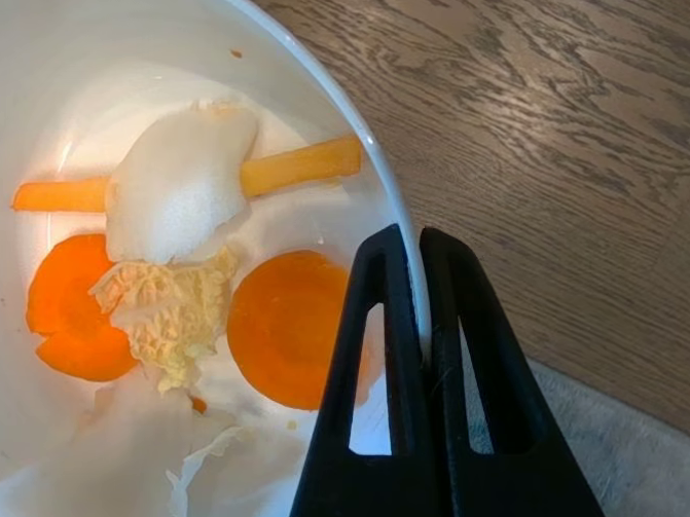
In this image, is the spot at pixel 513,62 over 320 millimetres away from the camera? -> yes
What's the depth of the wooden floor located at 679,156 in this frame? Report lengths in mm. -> 705 millimetres
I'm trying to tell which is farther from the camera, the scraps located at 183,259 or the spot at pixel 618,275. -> the spot at pixel 618,275
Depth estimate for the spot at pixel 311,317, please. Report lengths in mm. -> 146 millimetres
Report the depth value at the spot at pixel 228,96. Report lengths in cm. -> 14.5 centimetres
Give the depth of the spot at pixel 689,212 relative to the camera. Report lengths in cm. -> 71.0 centimetres
